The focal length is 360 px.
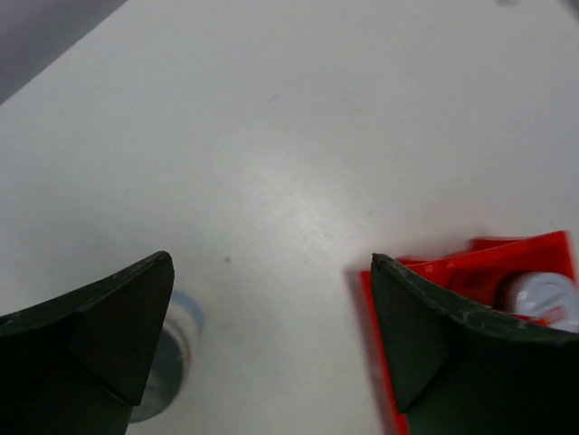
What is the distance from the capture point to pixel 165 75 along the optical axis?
34.2 cm

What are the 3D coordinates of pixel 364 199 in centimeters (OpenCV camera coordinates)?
(8.3, -2.2, 36.3)

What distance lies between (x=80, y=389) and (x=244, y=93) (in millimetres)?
315

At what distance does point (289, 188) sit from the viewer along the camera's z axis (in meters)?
0.353

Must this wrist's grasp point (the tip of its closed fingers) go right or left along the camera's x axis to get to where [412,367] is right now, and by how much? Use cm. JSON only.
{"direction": "right", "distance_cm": 4.2}

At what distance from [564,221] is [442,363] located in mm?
421

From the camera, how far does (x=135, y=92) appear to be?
337mm

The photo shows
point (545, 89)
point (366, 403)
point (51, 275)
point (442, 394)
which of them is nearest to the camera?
point (442, 394)

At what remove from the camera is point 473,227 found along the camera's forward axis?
0.378m

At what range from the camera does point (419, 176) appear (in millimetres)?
372

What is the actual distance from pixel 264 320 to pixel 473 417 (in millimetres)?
285

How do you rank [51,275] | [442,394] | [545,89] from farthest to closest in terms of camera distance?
1. [545,89]
2. [51,275]
3. [442,394]

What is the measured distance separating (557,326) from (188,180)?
33.7 cm

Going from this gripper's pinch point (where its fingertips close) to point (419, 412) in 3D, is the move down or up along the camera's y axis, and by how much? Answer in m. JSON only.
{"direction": "down", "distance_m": 0.035}

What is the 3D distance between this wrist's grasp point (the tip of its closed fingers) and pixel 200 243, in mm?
203

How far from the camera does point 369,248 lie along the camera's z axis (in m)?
0.361

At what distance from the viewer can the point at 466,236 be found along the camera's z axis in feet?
1.234

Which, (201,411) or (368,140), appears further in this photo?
(368,140)

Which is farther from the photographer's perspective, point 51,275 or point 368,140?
point 368,140

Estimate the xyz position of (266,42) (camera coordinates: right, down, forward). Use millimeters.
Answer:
(-16, -181, 357)

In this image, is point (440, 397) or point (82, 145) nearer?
point (440, 397)

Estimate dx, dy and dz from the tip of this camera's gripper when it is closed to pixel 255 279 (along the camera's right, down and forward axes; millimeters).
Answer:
(-21, 40, 195)

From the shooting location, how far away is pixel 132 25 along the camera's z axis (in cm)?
34.1

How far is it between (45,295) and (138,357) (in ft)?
0.865

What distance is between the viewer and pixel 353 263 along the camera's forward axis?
0.358 meters

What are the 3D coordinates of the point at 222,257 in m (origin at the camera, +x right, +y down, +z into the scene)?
(-0.058, 0.035, 0.341)

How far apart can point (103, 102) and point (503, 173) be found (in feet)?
1.375
